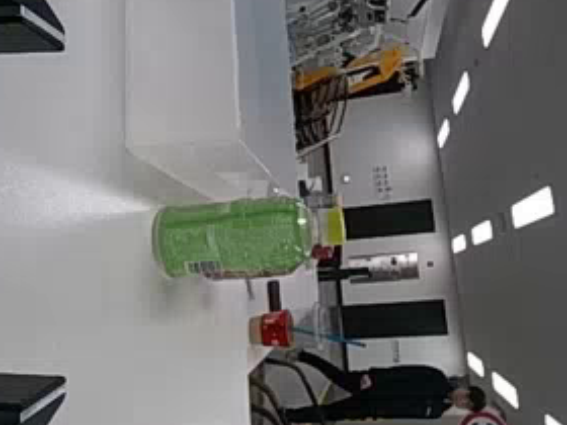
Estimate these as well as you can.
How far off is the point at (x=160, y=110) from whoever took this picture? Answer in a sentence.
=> The camera's distance to the point at (x=160, y=110) comes out to 0.42 metres.
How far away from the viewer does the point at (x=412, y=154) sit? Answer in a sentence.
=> The distance from the camera to the point at (x=412, y=154) is 9.07 metres.
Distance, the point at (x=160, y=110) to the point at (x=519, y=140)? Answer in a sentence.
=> The 3D distance between the point at (x=160, y=110) and the point at (x=519, y=140) comes to 5.52 metres.
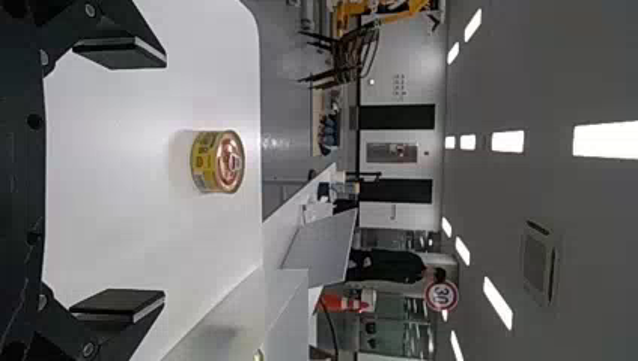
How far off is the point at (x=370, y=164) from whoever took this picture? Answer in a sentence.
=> The camera's distance to the point at (x=370, y=164) comes out to 10.96 metres.
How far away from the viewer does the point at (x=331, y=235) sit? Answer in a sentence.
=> The distance from the camera to the point at (x=331, y=235) is 1.08 metres.
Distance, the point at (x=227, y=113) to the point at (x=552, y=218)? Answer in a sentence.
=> The 3D distance between the point at (x=227, y=113) and the point at (x=552, y=218) comes to 3.98 metres.
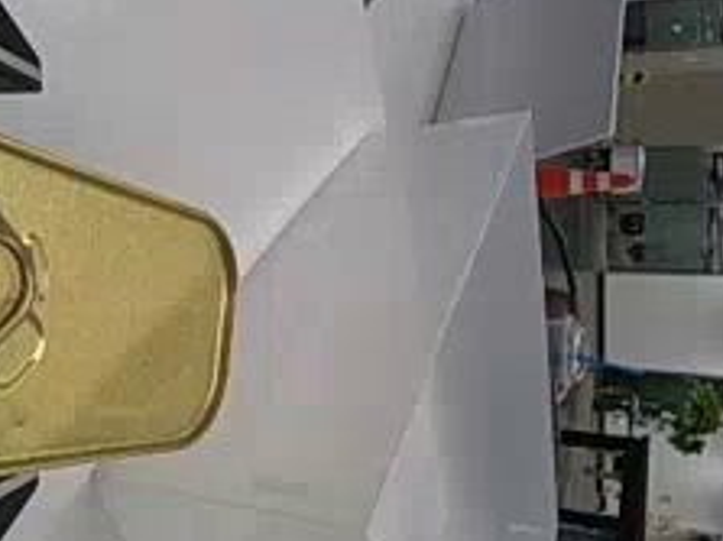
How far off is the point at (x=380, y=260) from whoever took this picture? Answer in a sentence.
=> The camera's distance to the point at (x=380, y=260) comes out to 0.27 metres.
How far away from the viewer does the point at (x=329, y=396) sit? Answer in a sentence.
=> The distance from the camera to the point at (x=329, y=396) is 0.21 metres.
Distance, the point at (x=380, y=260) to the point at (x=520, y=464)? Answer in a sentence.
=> The 3D distance between the point at (x=380, y=260) and the point at (x=520, y=464) comes to 0.30 metres.
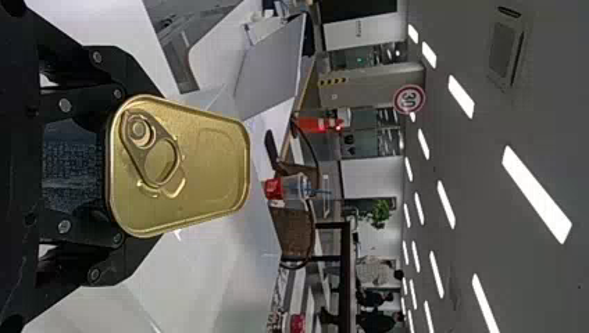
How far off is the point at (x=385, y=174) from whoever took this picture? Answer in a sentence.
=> The camera's distance to the point at (x=385, y=174) comes out to 11.38 metres.
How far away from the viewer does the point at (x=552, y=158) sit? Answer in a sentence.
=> The distance from the camera to the point at (x=552, y=158) is 2.72 metres.
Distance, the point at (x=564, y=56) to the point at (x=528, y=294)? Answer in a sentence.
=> The 3D distance between the point at (x=564, y=56) and the point at (x=528, y=294) comes to 2.60 metres.
